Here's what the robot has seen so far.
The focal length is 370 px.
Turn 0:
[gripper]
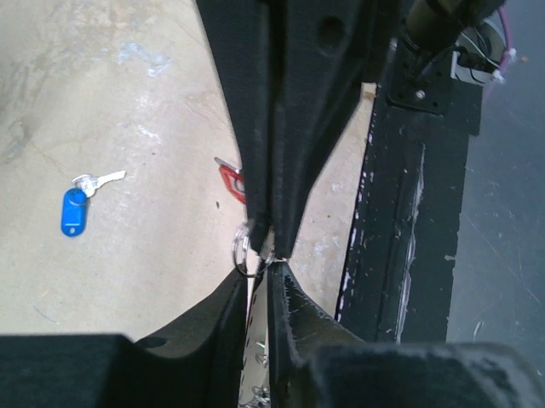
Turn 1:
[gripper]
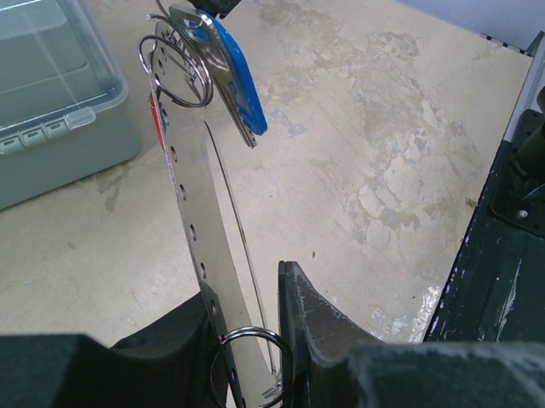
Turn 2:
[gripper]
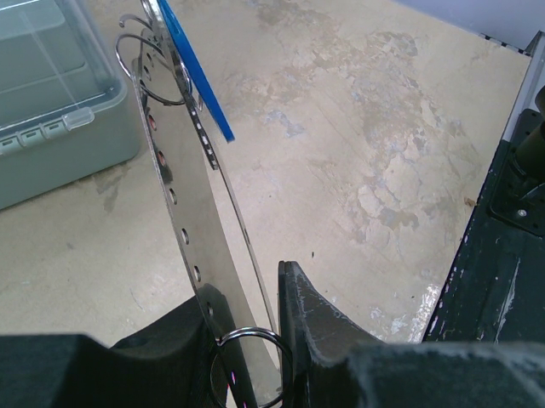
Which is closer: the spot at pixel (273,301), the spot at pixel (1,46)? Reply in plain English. the spot at pixel (1,46)
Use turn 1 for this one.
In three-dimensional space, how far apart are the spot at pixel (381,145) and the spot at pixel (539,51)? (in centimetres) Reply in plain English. Estimated: 35.7cm.
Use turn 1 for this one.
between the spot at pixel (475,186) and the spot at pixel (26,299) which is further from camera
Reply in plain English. The spot at pixel (475,186), I'd say.
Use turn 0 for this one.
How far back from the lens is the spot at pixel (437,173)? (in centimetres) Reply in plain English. 39.6cm.
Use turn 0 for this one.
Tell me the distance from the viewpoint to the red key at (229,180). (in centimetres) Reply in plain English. It's 38.8cm away.
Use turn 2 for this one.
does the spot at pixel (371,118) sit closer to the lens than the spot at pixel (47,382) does no
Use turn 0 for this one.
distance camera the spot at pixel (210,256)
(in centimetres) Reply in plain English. Somewhere near 36.9cm.
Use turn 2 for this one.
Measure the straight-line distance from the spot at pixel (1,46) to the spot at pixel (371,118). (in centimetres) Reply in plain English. The distance is about 41.1cm.
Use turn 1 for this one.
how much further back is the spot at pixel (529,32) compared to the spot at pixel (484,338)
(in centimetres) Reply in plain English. 24.8cm behind.
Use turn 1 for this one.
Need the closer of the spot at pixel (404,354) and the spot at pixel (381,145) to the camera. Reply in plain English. The spot at pixel (404,354) is the nearer one.
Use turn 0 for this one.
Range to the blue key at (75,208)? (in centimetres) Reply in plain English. Around 36.4cm.
